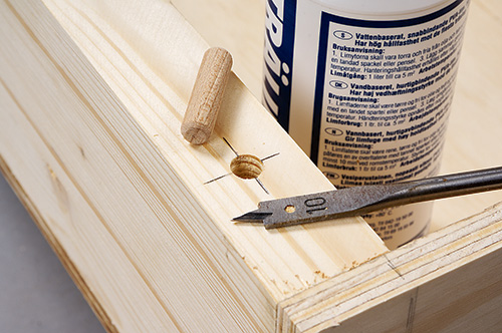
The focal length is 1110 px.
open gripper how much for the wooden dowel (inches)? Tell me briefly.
0.4 in or so.
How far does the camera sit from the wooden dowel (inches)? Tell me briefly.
Looks like 15.0 in.
